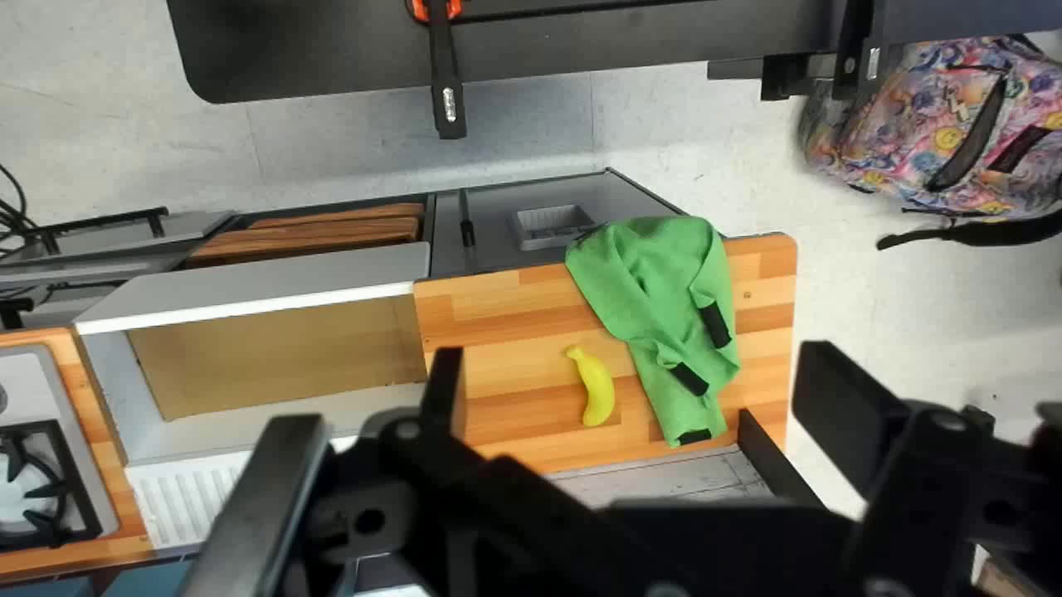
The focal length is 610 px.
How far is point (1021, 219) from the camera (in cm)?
117.5
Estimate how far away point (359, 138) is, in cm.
107.9
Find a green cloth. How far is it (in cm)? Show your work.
Location: (647, 266)
Edges: (626, 221), (721, 388)
Apparent span = √((721 − 626)² + (388 − 221)²) = 192 px
True span ≈ 19.8 cm
Distance from the camera = focal length × true span ÷ apparent span = 610 × 19.8 ÷ 192 = 62.9 cm
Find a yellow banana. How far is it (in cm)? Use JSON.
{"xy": [595, 374], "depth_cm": 62.0}
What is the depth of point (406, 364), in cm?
73.9
